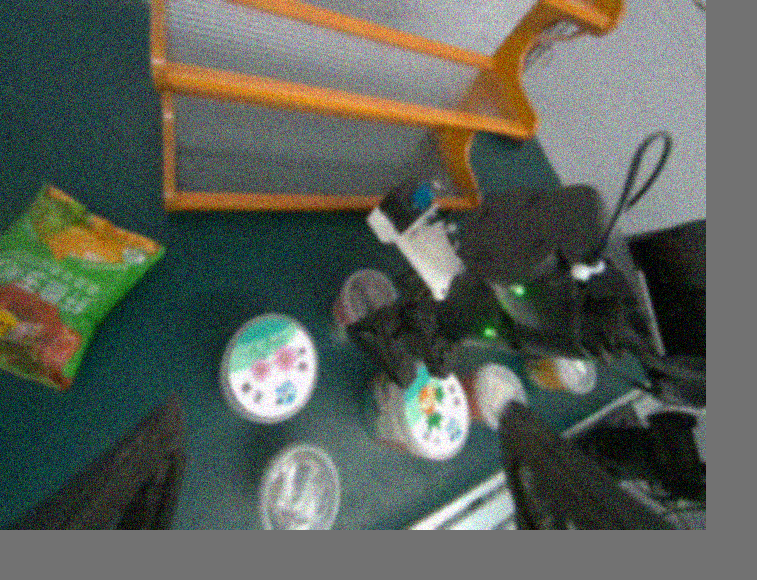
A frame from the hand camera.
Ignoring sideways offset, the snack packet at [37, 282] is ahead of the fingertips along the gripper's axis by 16.2 centimetres.
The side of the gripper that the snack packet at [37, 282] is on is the left.
